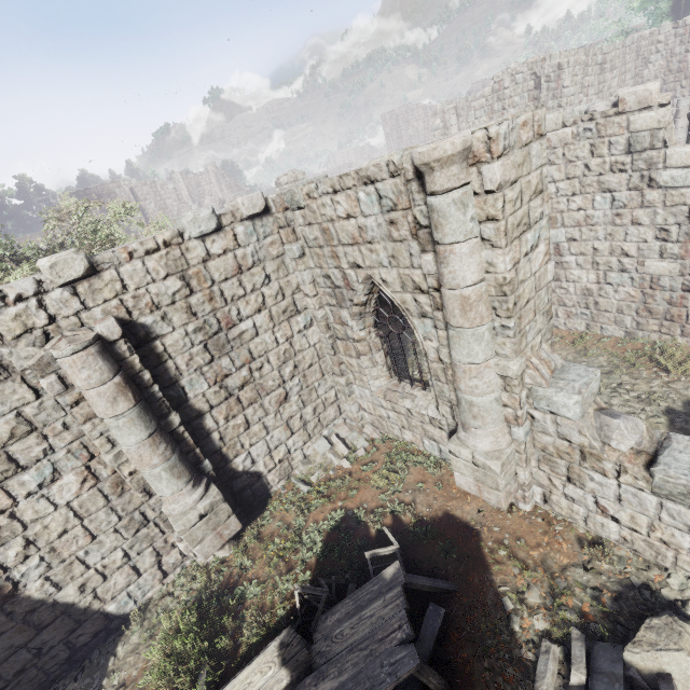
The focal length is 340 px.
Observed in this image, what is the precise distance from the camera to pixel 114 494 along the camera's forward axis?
6.54m

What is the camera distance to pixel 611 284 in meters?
9.59

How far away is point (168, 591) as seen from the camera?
7.43 m

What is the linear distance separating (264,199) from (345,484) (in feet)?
22.2

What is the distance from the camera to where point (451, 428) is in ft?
24.1

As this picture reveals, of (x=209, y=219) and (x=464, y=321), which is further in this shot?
(x=209, y=219)

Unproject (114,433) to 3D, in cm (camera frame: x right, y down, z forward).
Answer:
(-397, 153, 595)

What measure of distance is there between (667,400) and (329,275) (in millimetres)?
8090

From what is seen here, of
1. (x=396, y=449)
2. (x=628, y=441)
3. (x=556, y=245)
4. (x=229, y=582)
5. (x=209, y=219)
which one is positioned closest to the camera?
(x=628, y=441)

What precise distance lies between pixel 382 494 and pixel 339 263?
17.3 feet

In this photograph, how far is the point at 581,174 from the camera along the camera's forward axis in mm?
8875

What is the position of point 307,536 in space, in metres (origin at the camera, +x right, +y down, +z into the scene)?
(-0.81, 4.14, 7.47)

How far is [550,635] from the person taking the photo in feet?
16.3

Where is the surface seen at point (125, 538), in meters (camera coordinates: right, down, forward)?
(-4.34, 3.83, 6.82)

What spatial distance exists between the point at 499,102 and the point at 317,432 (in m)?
19.6

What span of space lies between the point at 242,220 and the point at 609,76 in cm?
2322

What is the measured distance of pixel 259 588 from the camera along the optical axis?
22.4ft

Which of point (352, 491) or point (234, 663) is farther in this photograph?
point (352, 491)

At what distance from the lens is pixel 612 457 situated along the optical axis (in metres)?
4.96

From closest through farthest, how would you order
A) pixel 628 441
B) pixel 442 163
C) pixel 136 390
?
1. pixel 442 163
2. pixel 628 441
3. pixel 136 390

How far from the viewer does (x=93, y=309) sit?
579cm

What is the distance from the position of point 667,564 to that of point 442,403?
400 centimetres

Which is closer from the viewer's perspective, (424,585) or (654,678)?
(654,678)
